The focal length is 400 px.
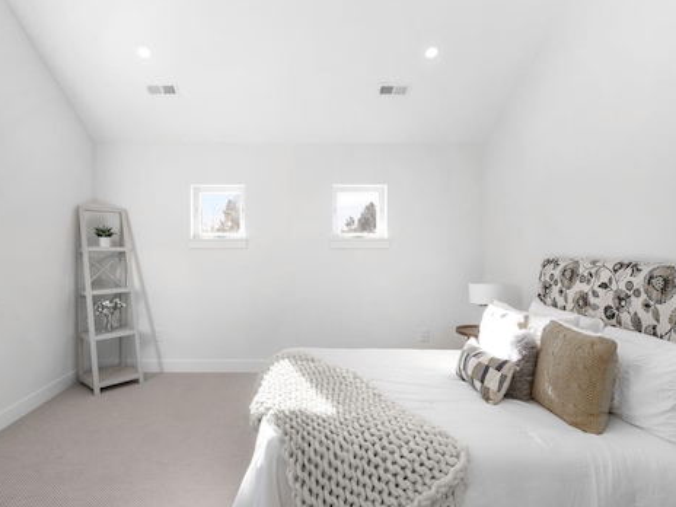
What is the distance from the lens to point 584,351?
1.74 metres

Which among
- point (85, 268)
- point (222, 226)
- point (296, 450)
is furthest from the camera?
point (222, 226)

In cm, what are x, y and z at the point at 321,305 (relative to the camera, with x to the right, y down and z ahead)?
(-18, 50, 388)

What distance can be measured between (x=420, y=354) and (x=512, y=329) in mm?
642

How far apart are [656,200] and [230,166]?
311 centimetres

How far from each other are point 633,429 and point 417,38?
262cm

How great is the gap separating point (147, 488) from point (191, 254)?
2180 millimetres

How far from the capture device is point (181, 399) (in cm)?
306

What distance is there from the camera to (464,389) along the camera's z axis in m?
2.06

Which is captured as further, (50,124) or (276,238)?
(276,238)

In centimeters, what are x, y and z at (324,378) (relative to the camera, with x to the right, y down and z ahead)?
(-8, 63, 205)

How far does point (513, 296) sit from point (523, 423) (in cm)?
186

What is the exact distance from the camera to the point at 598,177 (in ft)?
8.45

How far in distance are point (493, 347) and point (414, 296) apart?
5.62 ft

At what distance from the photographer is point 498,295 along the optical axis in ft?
10.8

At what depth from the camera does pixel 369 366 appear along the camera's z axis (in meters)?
2.36

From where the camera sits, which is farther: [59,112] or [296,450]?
[59,112]

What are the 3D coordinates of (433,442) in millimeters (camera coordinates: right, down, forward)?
(338, 687, 1510)

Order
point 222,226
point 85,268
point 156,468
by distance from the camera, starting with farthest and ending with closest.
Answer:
point 222,226
point 85,268
point 156,468

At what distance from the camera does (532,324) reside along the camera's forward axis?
2.19 metres

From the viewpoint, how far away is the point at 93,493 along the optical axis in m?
1.88

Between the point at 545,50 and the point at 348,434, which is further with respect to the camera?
the point at 545,50

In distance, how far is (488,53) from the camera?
3.08m
